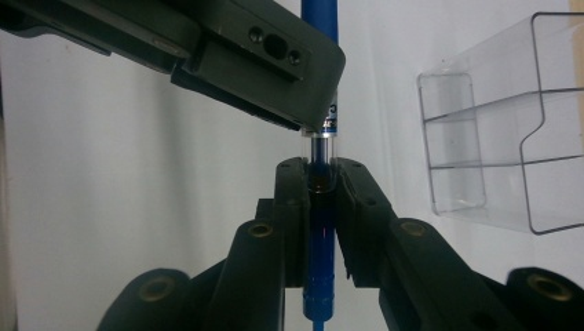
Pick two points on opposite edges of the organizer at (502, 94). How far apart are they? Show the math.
True size ≈ 12.3 cm
Edges: (500, 33), (500, 226)
Size in the image = 226 - 33 = 193 px
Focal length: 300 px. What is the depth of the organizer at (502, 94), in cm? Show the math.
Depth = focal length * true size / size in the image = 300 * 12.3 / 193 = 19.1 cm
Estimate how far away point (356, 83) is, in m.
0.249
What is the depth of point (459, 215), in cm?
23.3
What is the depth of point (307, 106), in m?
0.078
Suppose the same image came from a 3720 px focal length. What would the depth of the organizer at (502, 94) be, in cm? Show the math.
Depth = focal length * true size / size in the image = 3720 * 12.3 / 193 = 237.1 cm
